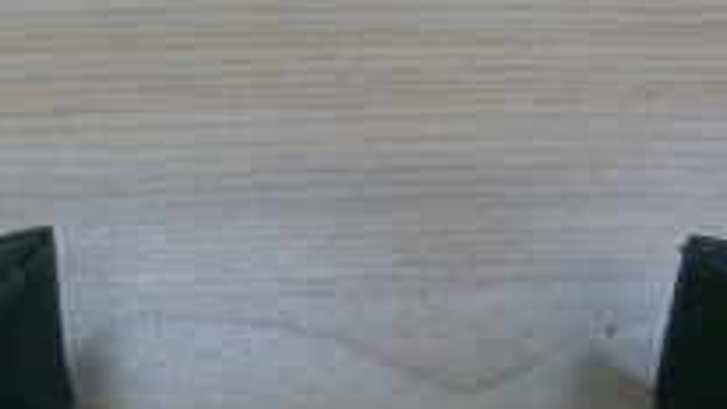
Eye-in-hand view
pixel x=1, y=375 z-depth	2.9 in
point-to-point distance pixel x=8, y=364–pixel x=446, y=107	3.1 in
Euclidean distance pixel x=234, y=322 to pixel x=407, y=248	1.1 in
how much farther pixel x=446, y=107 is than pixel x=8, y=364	2.1 in
